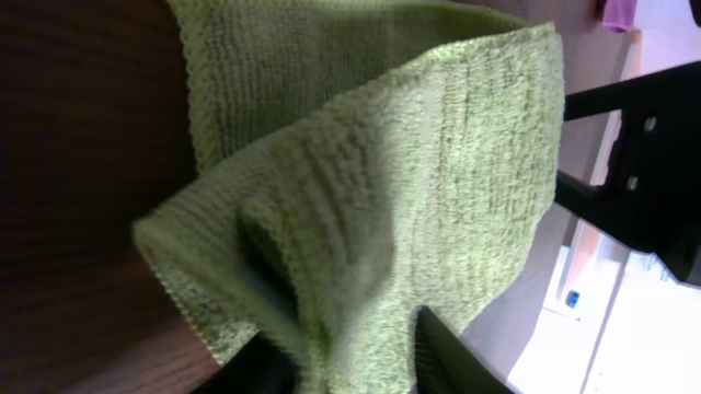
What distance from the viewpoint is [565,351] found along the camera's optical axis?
11.742 ft

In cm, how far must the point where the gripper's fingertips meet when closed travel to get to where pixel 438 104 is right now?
6.5

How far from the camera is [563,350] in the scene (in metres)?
3.59

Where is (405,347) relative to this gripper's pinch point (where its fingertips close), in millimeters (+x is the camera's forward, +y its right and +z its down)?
(17, 17, 13)

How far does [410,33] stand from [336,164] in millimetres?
86

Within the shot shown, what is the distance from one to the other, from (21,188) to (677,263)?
175 millimetres

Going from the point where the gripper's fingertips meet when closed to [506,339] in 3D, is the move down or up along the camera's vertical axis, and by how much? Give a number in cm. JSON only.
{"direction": "down", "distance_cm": 19.0}

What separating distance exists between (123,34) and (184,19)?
0.01m

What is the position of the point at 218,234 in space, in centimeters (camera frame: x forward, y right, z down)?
(7.2, -2.7, 0.7)

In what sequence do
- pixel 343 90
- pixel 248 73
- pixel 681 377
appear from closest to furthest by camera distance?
pixel 248 73, pixel 343 90, pixel 681 377

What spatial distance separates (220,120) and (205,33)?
2.0 cm

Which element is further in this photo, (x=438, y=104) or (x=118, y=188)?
(x=438, y=104)

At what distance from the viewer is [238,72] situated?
9.0cm

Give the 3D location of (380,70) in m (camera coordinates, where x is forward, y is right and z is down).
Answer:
(0.133, 0.010, -0.048)

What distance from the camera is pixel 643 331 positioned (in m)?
3.33

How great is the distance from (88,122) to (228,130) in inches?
1.21

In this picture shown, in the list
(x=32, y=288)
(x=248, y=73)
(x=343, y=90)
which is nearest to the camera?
(x=32, y=288)

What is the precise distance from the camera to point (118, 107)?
7.1 centimetres

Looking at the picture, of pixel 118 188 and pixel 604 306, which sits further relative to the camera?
pixel 604 306

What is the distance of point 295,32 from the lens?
0.10 meters

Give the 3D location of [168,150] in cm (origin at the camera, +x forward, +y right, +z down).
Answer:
(8.1, -4.3, -1.1)

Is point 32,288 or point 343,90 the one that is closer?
point 32,288

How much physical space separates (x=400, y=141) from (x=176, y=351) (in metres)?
0.08

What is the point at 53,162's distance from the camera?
65 millimetres

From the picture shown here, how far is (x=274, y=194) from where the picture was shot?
0.08m

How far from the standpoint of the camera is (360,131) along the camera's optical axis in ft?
0.28

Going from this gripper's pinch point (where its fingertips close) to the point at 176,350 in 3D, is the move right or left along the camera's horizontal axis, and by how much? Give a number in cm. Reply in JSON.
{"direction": "left", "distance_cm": 4.7}
